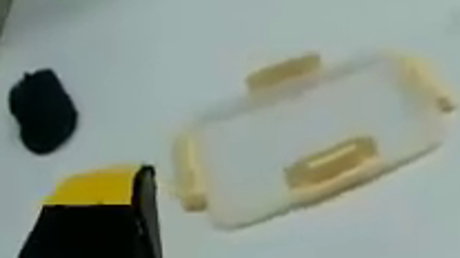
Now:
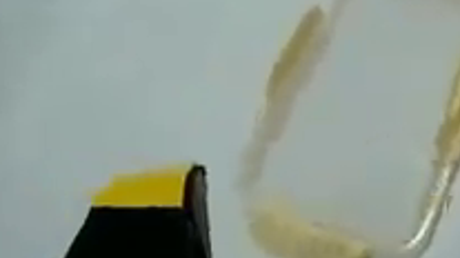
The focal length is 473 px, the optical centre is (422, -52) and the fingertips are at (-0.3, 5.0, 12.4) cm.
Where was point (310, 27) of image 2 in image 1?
[302, 67]
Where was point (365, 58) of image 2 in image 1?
[323, 110]
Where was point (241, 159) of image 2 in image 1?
[200, 114]
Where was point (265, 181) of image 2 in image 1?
[203, 130]
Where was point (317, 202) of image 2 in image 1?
[214, 159]
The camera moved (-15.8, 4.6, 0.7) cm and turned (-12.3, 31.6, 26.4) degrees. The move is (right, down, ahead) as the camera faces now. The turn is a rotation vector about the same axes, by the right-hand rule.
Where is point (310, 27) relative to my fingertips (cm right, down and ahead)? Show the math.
Same point in image 1: (302, 67)
Lens distortion: small
Without the rotation = (302, 67) rotated by (12.3, -31.6, -26.4) degrees = (37, 107)
Shift in x = 37 - 310 = -273 px
Pixels from centre = 37 - 422 = -385 px
Depth = (focal length × move right - pixels from centre × move ahead) / shift = (473 × (-15.8) - (-385) × 0.7) / (-273) = (-7473.4 - (-269.5)) / (-273) = -7203.9 / (-273) = 26.4 cm
Right of the camera ≈ -6.5 cm
Down from the camera ≈ 4.5 cm
From the fingertips = (right, down, depth) - fingertips = (-6.5, 4.5, 26.4) - (-0.3, 5.0, 12.4) = (-6.2, -0.5, 14.0) cm
Between the fingers? no
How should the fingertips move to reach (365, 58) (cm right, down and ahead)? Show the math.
Same point in image 1: (323, 110)
Lens distortion: large, but it has little effect on this depth
Without the rotation = (323, 110) rotated by (12.3, -31.6, -26.4) degrees = (97, 130)
Shift in x = 97 - 365 = -268 px
Pixels from centre = 97 - 422 = -325 px
Depth = (focal length × move right - pixels from centre × move ahead) / shift = (473 × (-15.8) - (-325) × 0.7) / (-268) = (-7473.4 - (-227.5)) / (-268) = -7245.9 / (-268) = 27.0 cm
Right of the camera = (x - centre x) × depth / focal length = (365 - 422) × 27.0 / 473 = -3.3 cm
Down from the camera = (y - centre y) × depth / focal length = (58 - (-52)) × 27.0 / 473 = 6.3 cm
From the fingertips = (right, down, depth) - fingertips = (-3.3, 6.3, 27.0) - (-0.3, 5.0, 12.4) = (-3.0, 1.3, 14.6) cm
Between the fingers? no
